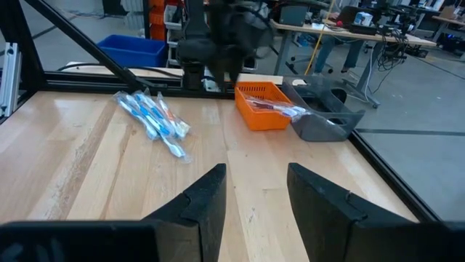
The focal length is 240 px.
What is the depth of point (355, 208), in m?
0.063
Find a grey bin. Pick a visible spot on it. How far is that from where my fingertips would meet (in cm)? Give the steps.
Where the fingertips would meet: pixel (256, 171), depth ≈ 10.9 cm
Grey bin: pixel (327, 126), depth ≈ 50.7 cm
Forward = object depth - fingertip depth = 50.7 - 10.9 = 39.8 cm
Right of the fingertips ≈ 19.3 cm
Down from the fingertips ≈ -3.1 cm
Straight-line distance = sqrt(forward^2 + right^2 + down^2) = sqrt(39.8^2 + 19.3^2 + (-3.1)^2) = 44.3 cm
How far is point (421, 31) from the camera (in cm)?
480.8
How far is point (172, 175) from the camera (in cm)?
39.1
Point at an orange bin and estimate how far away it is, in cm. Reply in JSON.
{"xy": [262, 119], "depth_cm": 51.0}
